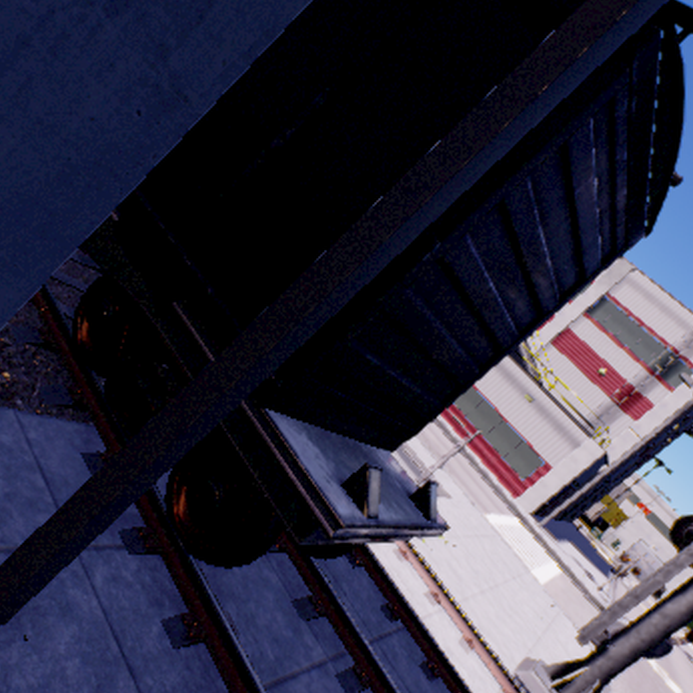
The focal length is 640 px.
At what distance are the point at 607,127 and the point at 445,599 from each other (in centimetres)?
749

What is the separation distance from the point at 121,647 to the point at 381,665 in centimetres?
302

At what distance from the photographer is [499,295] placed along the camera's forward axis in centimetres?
561

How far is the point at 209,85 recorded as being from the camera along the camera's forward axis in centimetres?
241

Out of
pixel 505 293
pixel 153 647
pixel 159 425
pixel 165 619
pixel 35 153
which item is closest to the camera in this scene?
pixel 35 153

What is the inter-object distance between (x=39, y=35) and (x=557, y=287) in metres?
5.38

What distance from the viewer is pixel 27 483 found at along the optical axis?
418cm

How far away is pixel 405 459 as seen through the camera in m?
19.7

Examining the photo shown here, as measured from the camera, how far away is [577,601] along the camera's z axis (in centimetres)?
2561

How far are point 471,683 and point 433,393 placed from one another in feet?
14.3

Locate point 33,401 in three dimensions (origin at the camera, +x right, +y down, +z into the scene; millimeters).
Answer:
(-2576, 451, 5032)

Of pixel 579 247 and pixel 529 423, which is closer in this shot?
pixel 579 247

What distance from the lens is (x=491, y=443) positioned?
35608 millimetres

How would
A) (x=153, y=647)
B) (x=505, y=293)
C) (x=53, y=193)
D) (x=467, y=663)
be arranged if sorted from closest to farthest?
(x=53, y=193) → (x=153, y=647) → (x=505, y=293) → (x=467, y=663)

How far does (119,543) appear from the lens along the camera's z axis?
4.54m

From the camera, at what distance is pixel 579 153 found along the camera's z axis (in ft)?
14.7

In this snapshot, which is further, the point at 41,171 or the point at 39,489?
the point at 39,489

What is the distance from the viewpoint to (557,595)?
22.5 metres

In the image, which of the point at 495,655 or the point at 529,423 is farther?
the point at 529,423

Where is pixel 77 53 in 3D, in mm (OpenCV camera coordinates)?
(-883, -958, 2005)

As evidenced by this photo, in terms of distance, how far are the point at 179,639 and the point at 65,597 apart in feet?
3.01

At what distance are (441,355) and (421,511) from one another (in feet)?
4.82

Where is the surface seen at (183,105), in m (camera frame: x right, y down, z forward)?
(-0.63, -0.93, 2.40)
